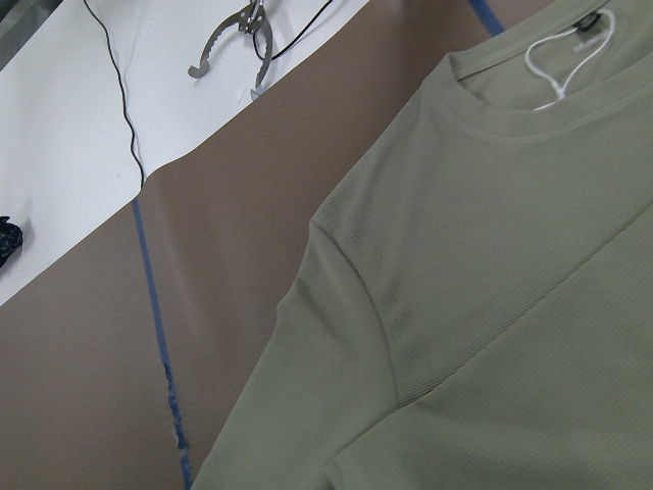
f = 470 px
Input: Estimate how far the spot at pixel <107, 313> lies from the spot at pixel <494, 170> in the physical scene. In cm, please.
Output: about 42.7cm
Input: Work out which of the spot at pixel <325, 309> and the spot at pixel <613, 331> is closer to the camera.
Output: the spot at pixel <613, 331>
Input: How far away does the spot at pixel <572, 275> sit from the point where this was shot? In cm, please.
Output: about 29.5cm
